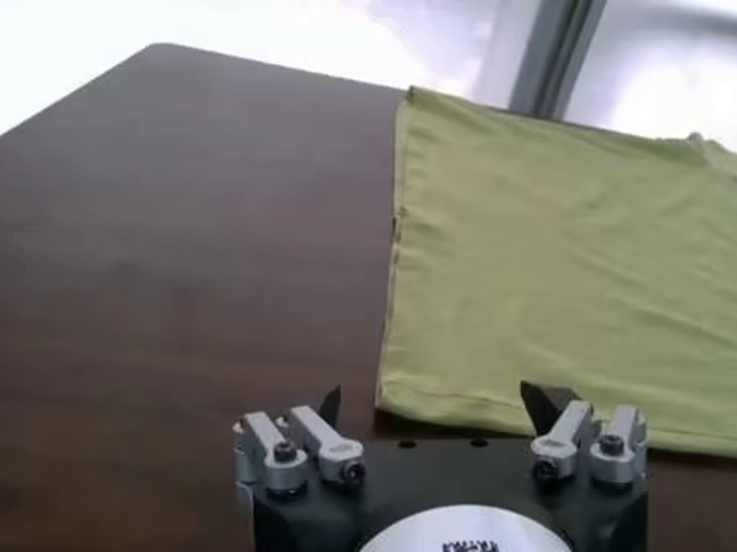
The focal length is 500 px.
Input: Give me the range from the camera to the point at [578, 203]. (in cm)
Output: 43.7 cm
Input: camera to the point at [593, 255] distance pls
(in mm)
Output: 372 mm
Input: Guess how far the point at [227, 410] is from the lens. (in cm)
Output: 23.1 cm
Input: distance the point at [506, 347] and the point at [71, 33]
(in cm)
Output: 77.3 cm
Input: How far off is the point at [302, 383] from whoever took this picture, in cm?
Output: 24.7 cm
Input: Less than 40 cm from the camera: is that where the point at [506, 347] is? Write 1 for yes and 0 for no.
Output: 1
